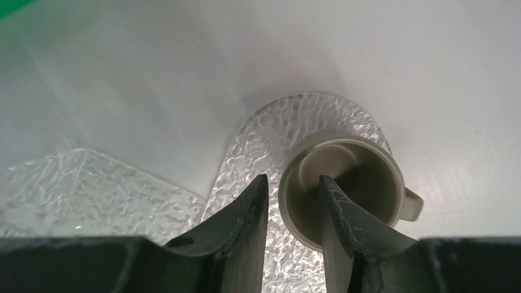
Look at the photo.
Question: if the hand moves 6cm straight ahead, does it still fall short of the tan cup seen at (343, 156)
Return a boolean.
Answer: false

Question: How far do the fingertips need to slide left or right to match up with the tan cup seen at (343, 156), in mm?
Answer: 31mm to the right

